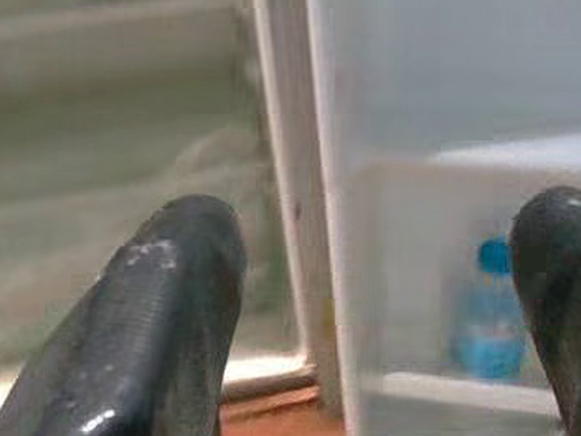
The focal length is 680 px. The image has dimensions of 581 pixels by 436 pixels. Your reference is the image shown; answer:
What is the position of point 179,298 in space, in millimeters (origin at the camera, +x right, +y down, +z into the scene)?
(-11, 8, 71)

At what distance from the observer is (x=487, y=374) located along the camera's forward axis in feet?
1.772

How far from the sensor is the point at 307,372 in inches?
30.10

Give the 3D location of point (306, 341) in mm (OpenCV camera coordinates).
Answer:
(18, 135, 748)

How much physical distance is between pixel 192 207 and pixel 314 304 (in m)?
0.560

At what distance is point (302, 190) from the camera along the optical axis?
55.4 cm

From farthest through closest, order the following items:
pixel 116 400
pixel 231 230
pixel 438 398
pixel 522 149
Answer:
pixel 438 398
pixel 522 149
pixel 231 230
pixel 116 400

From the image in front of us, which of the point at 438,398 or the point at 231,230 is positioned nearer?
the point at 231,230

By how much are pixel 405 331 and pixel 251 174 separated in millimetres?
224

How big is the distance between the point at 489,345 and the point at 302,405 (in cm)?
31.3

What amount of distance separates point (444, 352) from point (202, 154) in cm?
30.6

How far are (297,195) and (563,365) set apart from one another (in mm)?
480

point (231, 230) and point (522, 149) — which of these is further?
point (522, 149)

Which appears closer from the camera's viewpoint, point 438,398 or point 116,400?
point 116,400

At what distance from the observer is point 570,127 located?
1.318 ft

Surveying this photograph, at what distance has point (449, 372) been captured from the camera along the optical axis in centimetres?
56.7

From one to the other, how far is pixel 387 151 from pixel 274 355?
1.371ft

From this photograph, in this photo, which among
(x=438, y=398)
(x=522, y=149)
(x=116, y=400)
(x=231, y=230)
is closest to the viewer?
(x=116, y=400)

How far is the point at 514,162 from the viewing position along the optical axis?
39.3 cm

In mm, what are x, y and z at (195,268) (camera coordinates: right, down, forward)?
(-10, 6, 76)

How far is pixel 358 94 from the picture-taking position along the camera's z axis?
40.6 centimetres

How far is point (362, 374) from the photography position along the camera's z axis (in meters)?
0.548

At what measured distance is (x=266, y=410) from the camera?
781 millimetres
